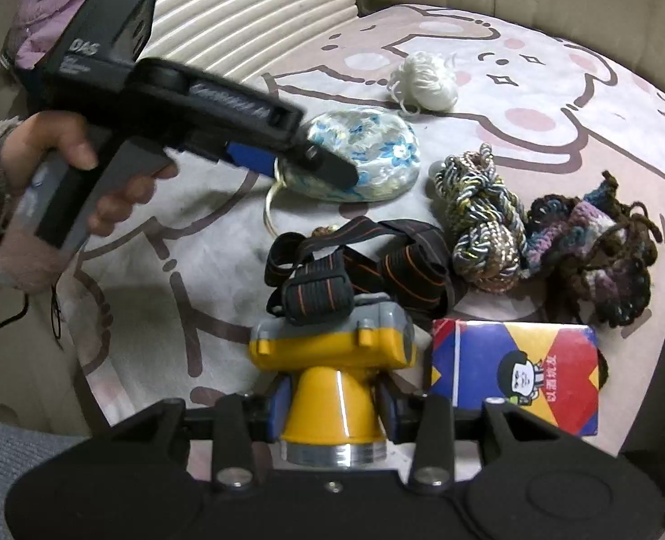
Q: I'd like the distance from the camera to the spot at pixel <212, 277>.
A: approximately 233 millimetres
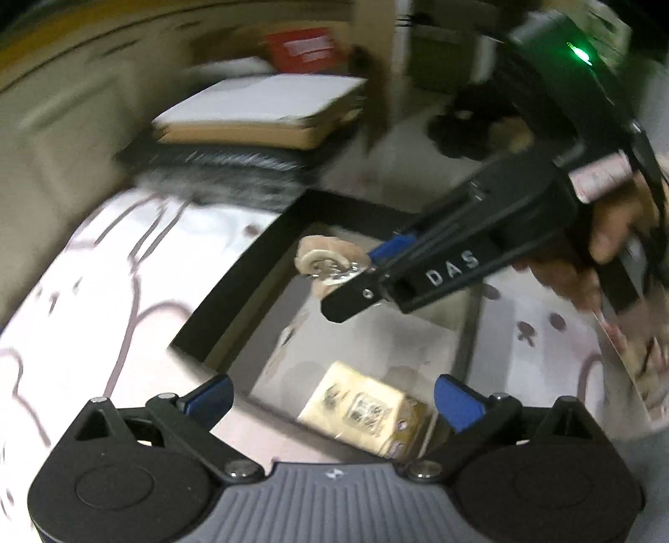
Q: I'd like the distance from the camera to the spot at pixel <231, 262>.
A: approximately 315 millimetres
